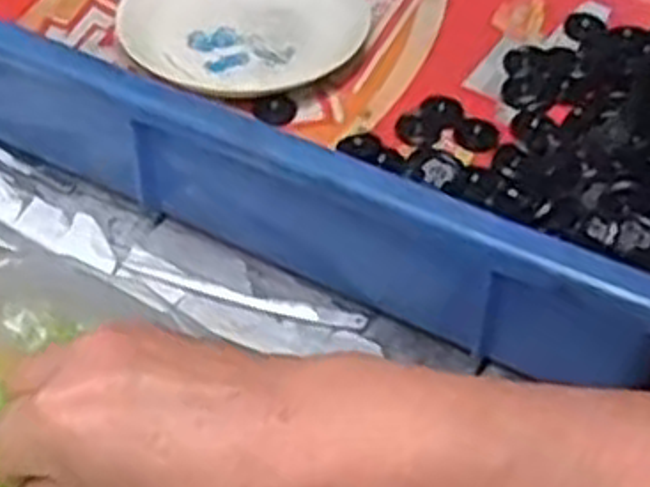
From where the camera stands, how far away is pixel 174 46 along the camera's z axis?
1.796ft

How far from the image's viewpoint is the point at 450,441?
1.013 feet

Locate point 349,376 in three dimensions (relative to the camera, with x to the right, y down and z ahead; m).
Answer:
(0.007, 0.037, 0.325)

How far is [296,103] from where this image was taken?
527mm

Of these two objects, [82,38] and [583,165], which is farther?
[82,38]

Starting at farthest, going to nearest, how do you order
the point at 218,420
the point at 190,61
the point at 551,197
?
the point at 190,61 → the point at 551,197 → the point at 218,420

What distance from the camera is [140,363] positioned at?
0.32 meters

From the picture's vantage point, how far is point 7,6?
1.919 feet

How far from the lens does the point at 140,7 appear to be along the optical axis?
543 millimetres

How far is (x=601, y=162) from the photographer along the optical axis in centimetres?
48.5

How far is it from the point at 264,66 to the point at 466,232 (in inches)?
7.89

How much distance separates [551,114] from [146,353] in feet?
0.86

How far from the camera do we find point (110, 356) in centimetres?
32.3

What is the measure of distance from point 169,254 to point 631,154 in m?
0.19

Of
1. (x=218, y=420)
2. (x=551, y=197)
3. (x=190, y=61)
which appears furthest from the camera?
(x=190, y=61)

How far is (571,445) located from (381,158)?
217mm

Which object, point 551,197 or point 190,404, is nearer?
point 190,404

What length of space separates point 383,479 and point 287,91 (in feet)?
0.85

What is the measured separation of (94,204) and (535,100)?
20.2cm

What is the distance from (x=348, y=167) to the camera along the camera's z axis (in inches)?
15.36

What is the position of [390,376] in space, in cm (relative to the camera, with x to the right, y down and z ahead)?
(1.8, 3.8, 32.8)

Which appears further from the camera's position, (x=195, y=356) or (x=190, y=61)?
(x=190, y=61)

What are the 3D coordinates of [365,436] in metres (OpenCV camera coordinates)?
(0.011, 0.052, 0.311)
